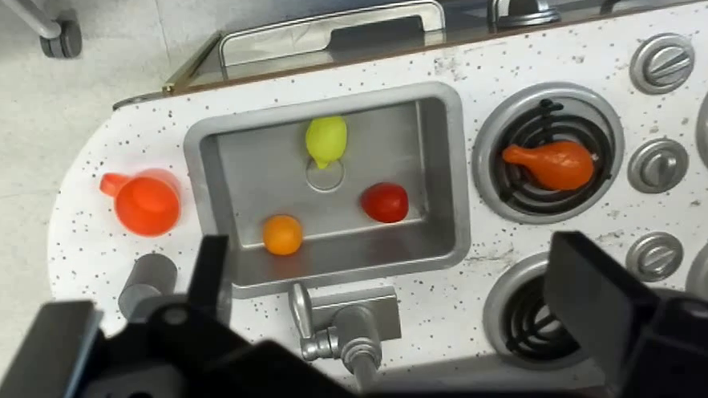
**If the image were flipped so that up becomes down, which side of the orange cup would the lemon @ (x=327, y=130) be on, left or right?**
Right

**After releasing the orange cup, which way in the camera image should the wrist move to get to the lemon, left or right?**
Right

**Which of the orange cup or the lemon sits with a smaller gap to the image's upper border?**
The lemon

